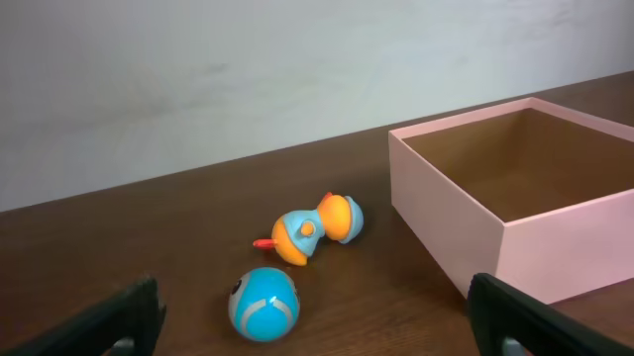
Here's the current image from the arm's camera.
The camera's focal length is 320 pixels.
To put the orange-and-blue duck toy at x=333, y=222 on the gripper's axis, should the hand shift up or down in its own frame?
down
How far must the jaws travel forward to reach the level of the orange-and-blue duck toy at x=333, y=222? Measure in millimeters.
220
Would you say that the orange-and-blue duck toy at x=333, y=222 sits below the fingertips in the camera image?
no
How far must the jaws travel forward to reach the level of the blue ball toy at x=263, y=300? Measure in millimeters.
111
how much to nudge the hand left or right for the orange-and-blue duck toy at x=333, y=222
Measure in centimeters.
right: 1.7
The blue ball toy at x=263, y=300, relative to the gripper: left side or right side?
left
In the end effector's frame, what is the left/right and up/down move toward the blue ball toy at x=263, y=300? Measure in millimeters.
left: 42, down: 122
